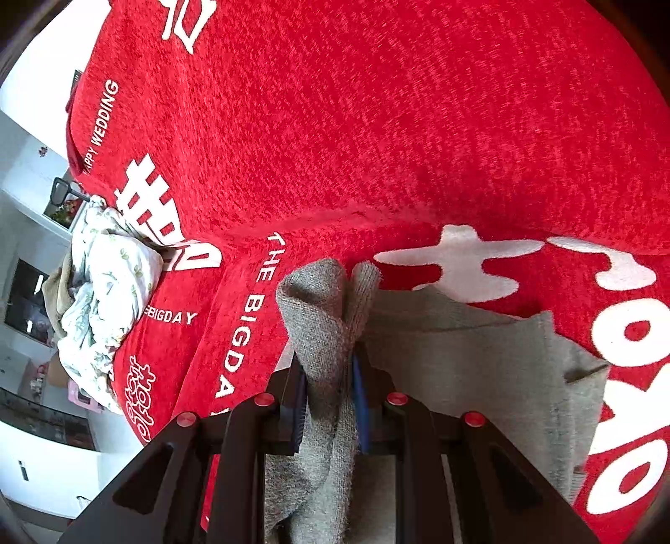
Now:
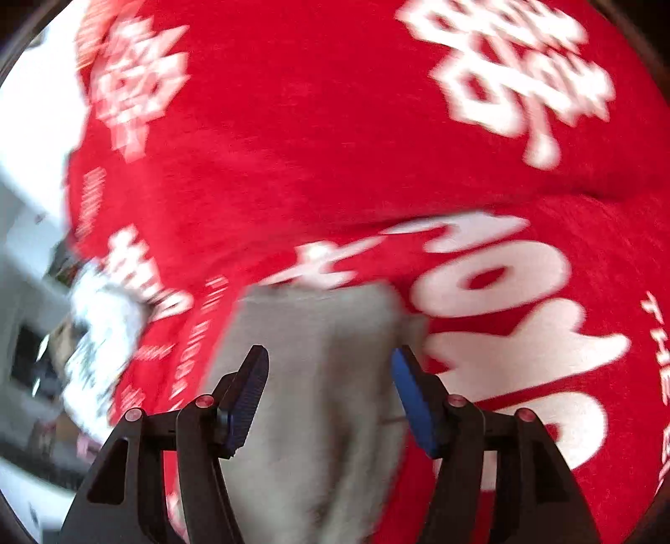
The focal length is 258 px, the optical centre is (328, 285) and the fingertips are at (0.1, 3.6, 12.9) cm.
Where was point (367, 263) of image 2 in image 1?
[534, 277]
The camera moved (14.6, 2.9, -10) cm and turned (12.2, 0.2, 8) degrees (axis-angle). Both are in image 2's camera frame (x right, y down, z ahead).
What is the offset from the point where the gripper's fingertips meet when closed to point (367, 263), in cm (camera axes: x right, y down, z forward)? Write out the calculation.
Match in image 1: (534, 277)
Lens distortion: too large to triangulate
Depth by eye ≈ 28.4 cm
Right of the camera = (x - centre x) · depth / focal length = (367 - 328) · 28.4 / 258 = 4.3 cm
Down from the camera = (y - centre y) · depth / focal length = (263 - 285) · 28.4 / 258 = -2.4 cm
Offset = (right, down, depth) - fingertips = (4.3, -2.4, 28.4) - (0.1, 3.6, 12.9) = (4.2, -6.0, 15.5) cm
If I closed now, would that point be between the fingertips? no
